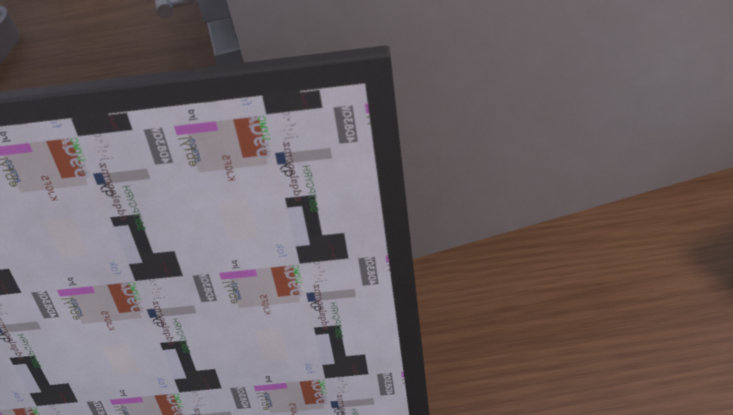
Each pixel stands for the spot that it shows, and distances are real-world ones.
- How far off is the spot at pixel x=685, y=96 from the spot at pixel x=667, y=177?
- 6.0 cm
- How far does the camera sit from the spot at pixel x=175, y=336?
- 29.2 cm
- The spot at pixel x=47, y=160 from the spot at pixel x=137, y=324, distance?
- 7.7 cm
